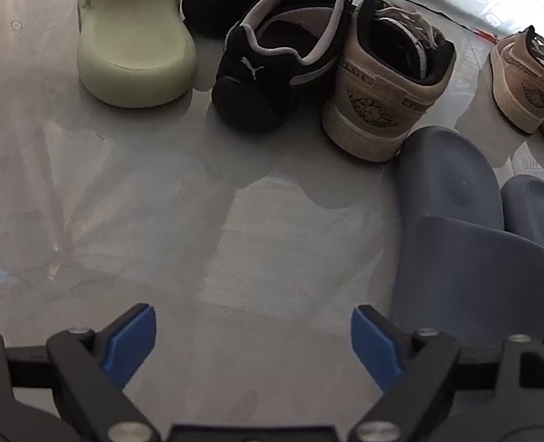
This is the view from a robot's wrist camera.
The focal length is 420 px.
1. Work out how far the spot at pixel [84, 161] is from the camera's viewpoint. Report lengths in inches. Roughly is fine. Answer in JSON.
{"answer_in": 11}
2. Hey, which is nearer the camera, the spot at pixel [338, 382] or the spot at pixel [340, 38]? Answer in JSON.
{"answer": "spot at pixel [338, 382]"}
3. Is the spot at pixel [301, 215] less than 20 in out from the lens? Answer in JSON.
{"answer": true}
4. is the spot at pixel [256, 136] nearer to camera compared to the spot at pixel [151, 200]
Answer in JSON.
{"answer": false}
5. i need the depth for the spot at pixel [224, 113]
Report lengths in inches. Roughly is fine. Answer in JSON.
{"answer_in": 12}
